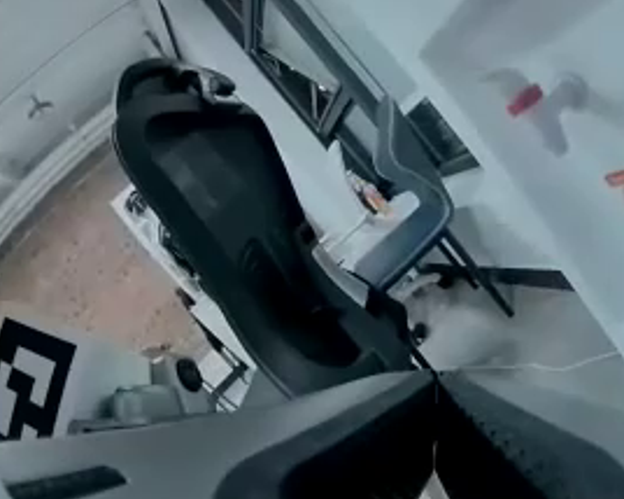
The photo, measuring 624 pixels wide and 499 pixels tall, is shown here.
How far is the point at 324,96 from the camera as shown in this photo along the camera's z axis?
7.941 feet

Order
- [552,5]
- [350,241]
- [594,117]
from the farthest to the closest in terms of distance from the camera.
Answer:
[350,241] > [594,117] > [552,5]

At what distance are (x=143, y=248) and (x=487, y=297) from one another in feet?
10.399

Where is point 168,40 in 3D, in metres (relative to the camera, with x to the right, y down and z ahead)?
(-1.394, -1.783, 2.968)

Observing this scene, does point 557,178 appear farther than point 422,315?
No

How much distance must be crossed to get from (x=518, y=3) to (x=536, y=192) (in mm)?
153

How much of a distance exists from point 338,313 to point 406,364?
17.2 cm

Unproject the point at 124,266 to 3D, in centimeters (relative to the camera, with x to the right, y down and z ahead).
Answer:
(-179.2, 18.4, 346.2)

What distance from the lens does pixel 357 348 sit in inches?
26.91

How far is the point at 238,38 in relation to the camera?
2.444 metres

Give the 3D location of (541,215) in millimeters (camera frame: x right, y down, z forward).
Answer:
(187, -26, 247)

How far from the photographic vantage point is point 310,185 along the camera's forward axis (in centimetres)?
256.0

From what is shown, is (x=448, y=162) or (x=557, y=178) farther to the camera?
(x=448, y=162)

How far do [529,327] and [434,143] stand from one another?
1056mm

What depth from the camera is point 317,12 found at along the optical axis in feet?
5.053

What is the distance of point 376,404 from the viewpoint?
87mm

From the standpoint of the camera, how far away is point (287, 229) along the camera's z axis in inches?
31.70

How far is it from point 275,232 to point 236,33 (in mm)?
2306

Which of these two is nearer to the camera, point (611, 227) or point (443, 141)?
point (611, 227)

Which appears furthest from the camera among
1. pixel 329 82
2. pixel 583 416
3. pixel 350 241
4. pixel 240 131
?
pixel 329 82

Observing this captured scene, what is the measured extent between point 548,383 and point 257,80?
255.0 cm

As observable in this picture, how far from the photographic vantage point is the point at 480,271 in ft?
3.366

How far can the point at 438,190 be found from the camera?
0.945 meters
